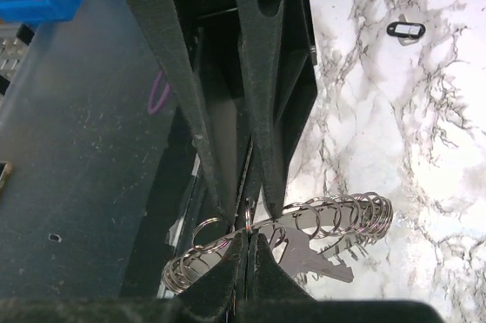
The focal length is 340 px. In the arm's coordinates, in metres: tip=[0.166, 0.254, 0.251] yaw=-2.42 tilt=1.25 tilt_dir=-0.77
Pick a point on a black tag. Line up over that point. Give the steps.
Black tag: pixel (406, 29)
Where the gripper would land: (314, 293)
Gap right in the image ≈ 0.143 m
Gap up in the image ≈ 0.329 m
Image right, in the arm's axes = (cos(yaw), sin(yaw)) = (cos(-2.42), sin(-2.42)) = (-0.751, -0.661)
Image up, in the arm's axes = (-sin(yaw), cos(yaw)) = (0.661, -0.751)
Move = gap right × image right + gap up × image up = 0.143 × (-0.751, -0.661) + 0.329 × (0.661, -0.751) = (0.110, -0.342) m
New position = tip + move = (0.166, 0.254) + (0.110, -0.342) = (0.276, -0.088) m
Distance to move = √(0.110² + (-0.342)²) = 0.359 m
Lined up to begin with (within 0.02 m)? 0.359 ≥ 0.02, so no
